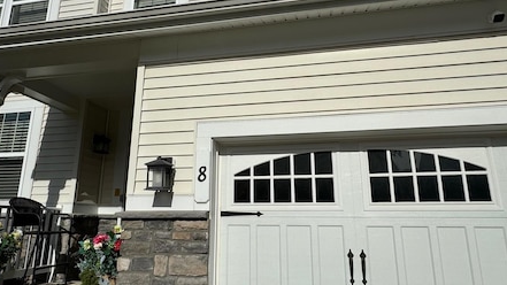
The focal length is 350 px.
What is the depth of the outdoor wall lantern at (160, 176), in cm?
322.1
